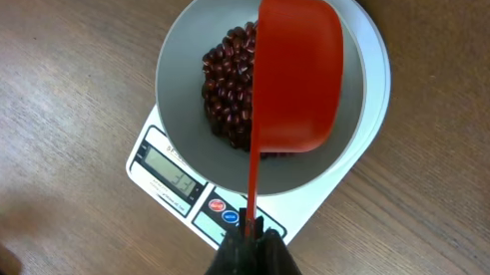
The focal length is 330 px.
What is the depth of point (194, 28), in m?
0.19
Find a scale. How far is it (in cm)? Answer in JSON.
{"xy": [203, 204], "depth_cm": 27.1}
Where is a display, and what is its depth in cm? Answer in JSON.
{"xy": [172, 172], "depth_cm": 27.5}
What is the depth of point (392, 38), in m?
0.23
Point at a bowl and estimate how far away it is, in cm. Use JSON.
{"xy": [225, 7], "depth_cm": 19.0}
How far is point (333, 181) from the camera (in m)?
0.23
